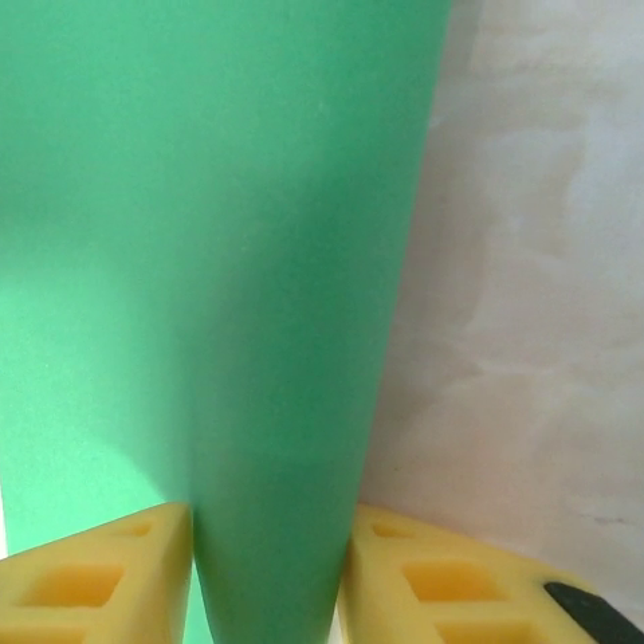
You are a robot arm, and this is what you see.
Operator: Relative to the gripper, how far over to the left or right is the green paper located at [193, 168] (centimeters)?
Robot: 1.0 centimeters left
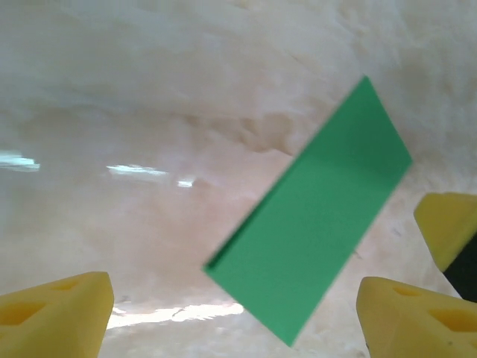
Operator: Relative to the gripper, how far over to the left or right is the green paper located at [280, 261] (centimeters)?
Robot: 3.1 centimeters right
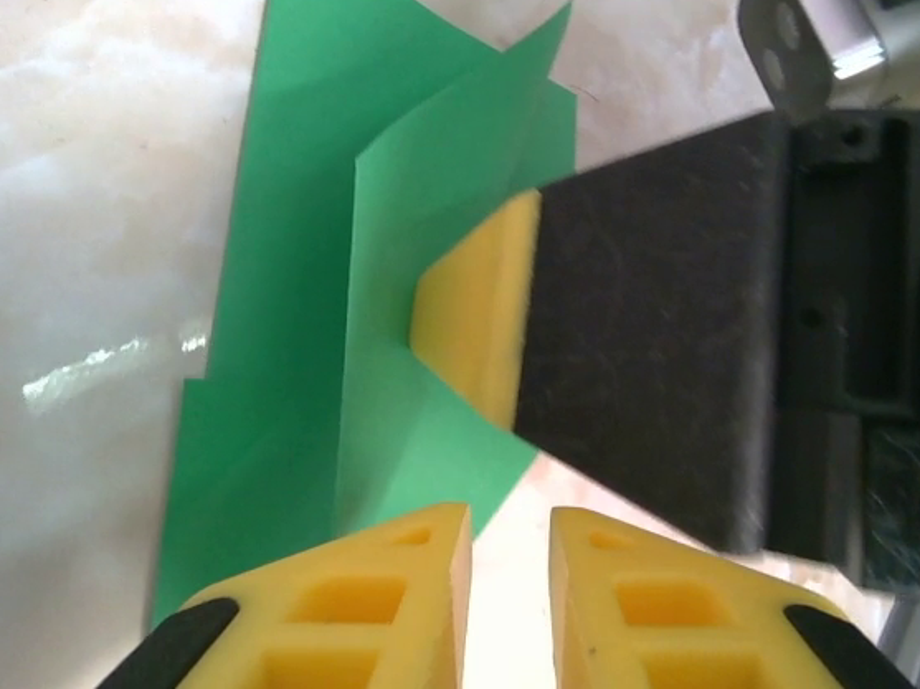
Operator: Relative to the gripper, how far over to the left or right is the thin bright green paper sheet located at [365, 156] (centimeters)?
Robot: 3.0 centimeters left
